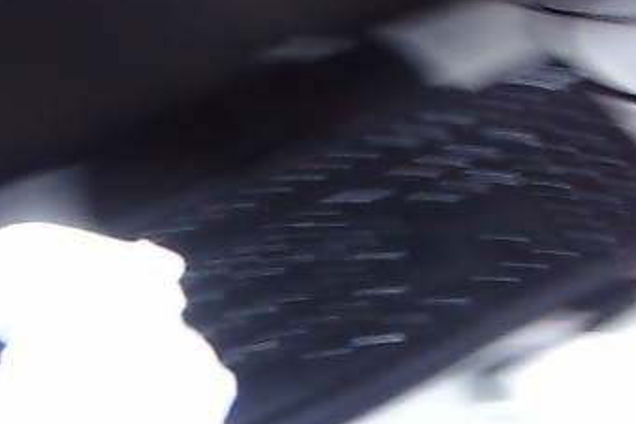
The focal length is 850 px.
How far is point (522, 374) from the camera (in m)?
0.448
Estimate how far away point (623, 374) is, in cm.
44.0
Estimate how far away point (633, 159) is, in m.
0.492
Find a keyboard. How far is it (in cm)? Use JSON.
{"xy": [373, 253], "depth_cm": 47.4}
